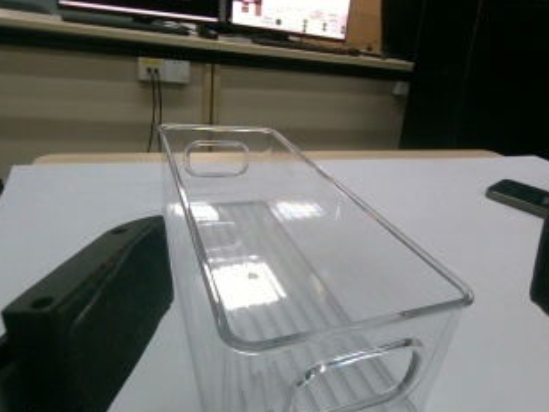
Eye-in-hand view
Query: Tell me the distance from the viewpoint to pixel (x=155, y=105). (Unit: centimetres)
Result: Depth: 145.5 cm.
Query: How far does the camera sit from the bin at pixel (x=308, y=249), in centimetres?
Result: Around 29.3 cm.
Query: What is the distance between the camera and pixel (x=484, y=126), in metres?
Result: That's 1.567 m.
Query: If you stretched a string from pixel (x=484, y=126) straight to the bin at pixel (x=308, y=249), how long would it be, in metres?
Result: Roughly 1.589 m in a straight line.
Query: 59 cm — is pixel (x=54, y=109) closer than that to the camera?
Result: No
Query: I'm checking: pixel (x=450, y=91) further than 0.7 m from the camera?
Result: Yes
